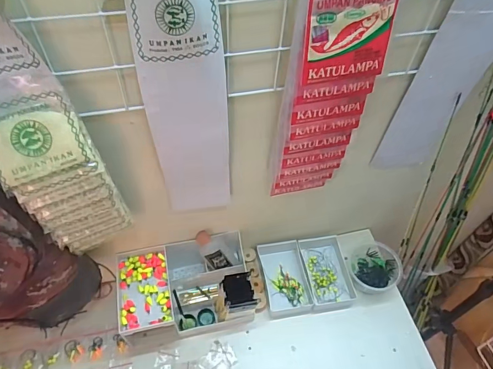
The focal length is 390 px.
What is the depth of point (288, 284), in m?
0.762
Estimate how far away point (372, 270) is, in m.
0.752
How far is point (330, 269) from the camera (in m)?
0.769
